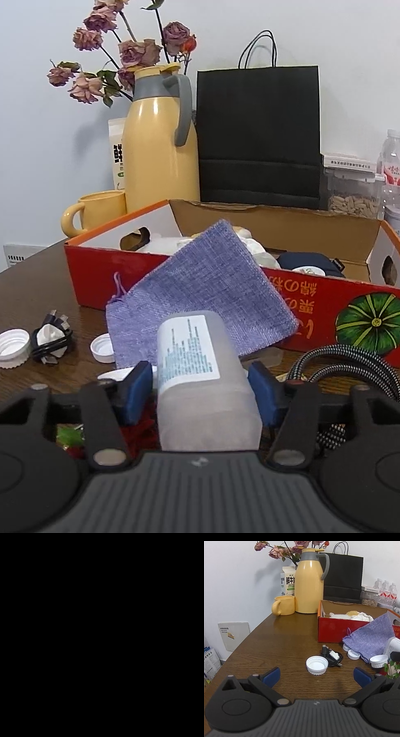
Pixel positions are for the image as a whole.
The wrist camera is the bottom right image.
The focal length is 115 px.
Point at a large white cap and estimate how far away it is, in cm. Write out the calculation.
Location: (317, 665)
Opposite edges: (305, 665), (328, 665)
Size in pixels = 328 − 305 = 23 px
Actual size ≈ 4.2 cm
Depth = focal length × actual size / size in pixels = 115 × 4.2 / 23 = 21.0 cm
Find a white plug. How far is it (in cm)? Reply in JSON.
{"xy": [334, 656], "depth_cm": 22.5}
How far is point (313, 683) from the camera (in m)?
0.19
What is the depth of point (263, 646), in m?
0.28
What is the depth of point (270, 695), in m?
0.06
